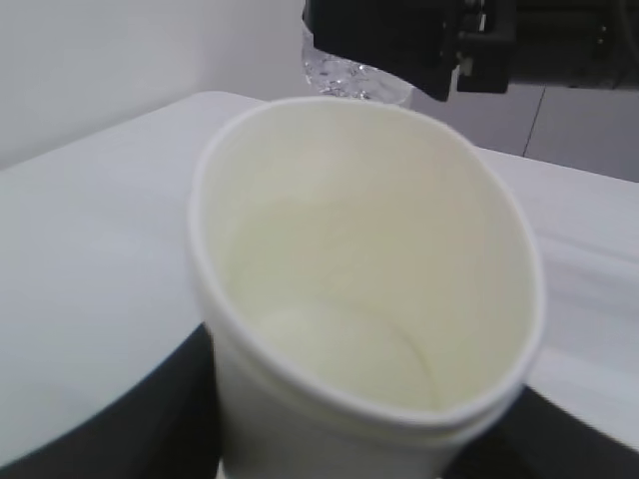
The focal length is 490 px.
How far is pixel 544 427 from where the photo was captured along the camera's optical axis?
0.238ft

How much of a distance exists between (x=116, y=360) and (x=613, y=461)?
222mm

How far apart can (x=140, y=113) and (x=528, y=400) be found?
51.9cm

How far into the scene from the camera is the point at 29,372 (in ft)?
0.737

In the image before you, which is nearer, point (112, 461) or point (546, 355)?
point (112, 461)

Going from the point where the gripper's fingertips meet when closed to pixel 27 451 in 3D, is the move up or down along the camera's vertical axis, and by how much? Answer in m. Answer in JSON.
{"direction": "down", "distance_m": 0.058}

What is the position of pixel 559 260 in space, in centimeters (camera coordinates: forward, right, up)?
(35.3, 17.1, -2.7)

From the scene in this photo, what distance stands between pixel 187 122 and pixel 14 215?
0.210 m

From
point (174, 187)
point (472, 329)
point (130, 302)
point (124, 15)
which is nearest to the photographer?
point (472, 329)

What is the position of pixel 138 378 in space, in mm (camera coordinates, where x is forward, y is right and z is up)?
(229, -84, -72)

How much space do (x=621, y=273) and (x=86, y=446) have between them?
370 millimetres

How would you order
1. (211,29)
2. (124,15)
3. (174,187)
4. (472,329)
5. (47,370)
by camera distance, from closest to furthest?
(472,329)
(47,370)
(174,187)
(124,15)
(211,29)

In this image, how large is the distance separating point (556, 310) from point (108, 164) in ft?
1.149

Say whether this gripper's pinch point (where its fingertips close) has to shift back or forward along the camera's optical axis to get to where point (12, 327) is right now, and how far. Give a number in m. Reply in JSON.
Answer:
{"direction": "forward", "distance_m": 0.126}

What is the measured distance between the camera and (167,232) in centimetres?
33.1

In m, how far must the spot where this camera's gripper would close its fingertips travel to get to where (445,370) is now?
0.032

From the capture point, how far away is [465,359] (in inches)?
3.55

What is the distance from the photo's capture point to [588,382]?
257mm

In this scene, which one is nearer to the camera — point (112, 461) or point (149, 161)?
point (112, 461)

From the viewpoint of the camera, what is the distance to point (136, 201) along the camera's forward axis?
14.20 inches

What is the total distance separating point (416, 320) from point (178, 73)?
1.692ft

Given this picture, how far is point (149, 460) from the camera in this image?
6.6cm

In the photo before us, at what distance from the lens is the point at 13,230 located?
31.5 cm

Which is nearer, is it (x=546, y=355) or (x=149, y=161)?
(x=546, y=355)

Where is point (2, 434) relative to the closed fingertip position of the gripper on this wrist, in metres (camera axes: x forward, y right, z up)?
(0.078, -0.129, -0.053)

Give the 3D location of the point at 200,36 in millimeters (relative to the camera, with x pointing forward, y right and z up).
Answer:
(575, -139, 218)

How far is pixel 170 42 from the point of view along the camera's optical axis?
1.745 ft
